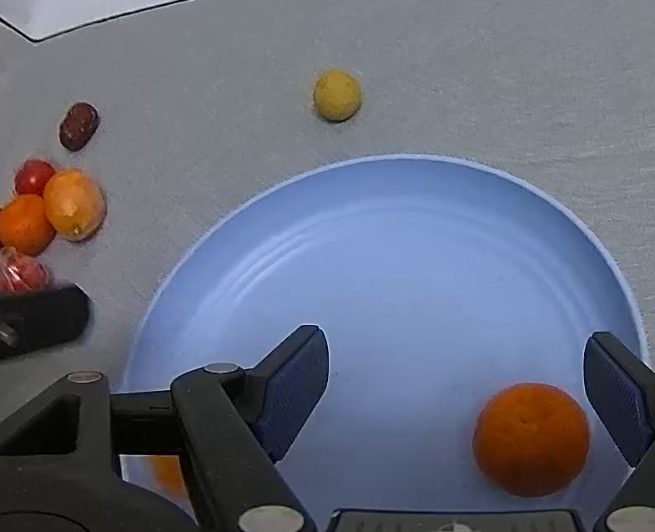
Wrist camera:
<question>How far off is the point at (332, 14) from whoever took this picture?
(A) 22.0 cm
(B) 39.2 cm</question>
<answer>(B)</answer>
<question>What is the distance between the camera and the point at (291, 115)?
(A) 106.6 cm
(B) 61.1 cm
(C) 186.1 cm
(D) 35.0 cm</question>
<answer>(D)</answer>
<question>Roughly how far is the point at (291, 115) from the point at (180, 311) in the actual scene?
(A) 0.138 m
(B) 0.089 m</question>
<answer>(A)</answer>
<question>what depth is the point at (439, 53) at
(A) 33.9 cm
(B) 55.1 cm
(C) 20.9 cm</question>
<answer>(A)</answer>
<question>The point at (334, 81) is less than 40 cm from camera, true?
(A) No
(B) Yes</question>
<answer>(B)</answer>
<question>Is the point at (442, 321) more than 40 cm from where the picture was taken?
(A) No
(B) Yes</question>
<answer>(A)</answer>
